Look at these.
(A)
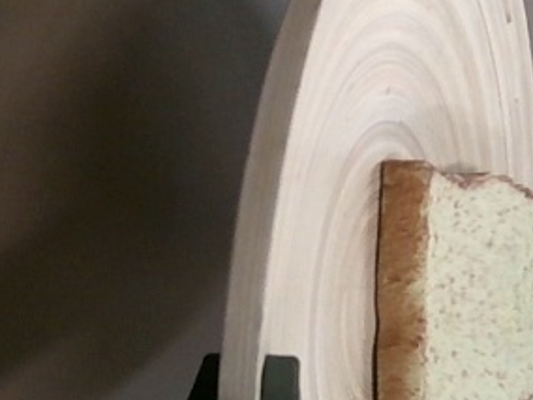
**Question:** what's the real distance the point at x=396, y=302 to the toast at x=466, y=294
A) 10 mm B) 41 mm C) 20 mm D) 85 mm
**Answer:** B) 41 mm

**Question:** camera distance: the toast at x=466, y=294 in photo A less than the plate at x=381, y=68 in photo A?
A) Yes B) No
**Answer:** B) No

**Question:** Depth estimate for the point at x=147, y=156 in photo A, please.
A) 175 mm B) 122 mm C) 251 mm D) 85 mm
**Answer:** C) 251 mm

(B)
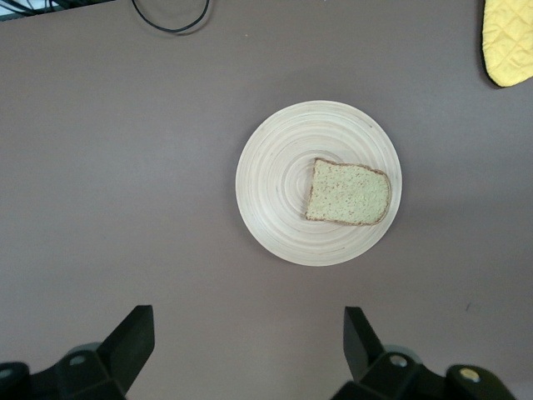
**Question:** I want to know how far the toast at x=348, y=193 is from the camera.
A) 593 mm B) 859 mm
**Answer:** A) 593 mm

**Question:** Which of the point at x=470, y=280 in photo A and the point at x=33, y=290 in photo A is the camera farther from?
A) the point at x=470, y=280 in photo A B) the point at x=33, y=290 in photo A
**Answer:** A) the point at x=470, y=280 in photo A

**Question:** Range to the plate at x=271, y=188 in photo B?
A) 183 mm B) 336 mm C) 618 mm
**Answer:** C) 618 mm

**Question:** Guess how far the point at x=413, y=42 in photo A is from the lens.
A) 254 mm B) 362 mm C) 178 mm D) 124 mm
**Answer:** A) 254 mm

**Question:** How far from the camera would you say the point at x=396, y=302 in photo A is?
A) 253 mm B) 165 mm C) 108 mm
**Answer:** A) 253 mm

